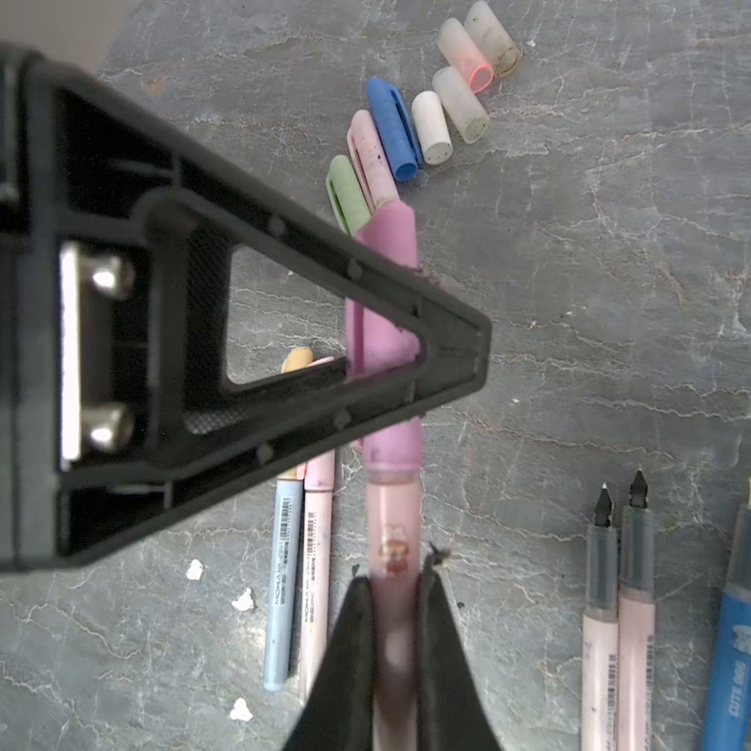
Q: How far apart sideways are the gripper tips and the pale blue pen at <287, 502>, and in what direction? (in millimetres)
A: 46 left
Q: What horizontal-and-vertical displacement aligns the gripper with the pale pink pen at <383, 348>? (in millimetres)
A: 1 left; 50 up
Q: How far is it, along the gripper's heading, from the fingertips to the pale blue pen at <287, 502>? (in millimetres) Just the number.
A: 83
